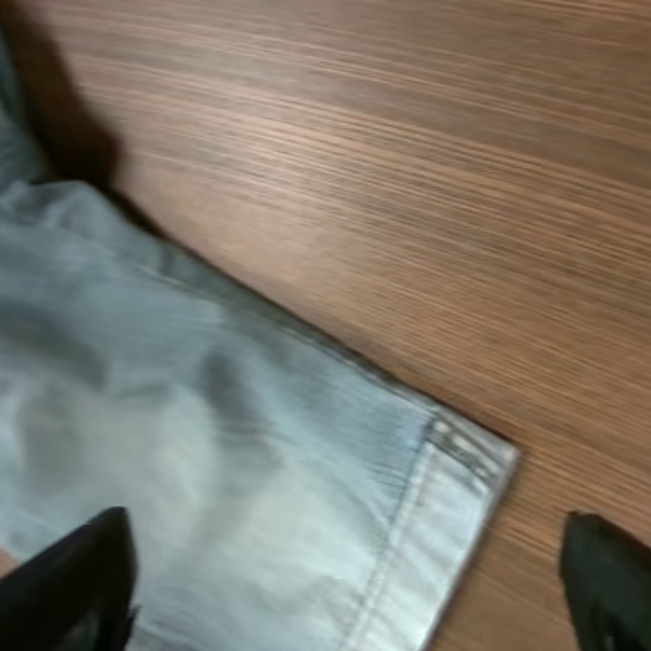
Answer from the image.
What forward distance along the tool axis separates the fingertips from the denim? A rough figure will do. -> around 22 cm
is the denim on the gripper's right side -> no
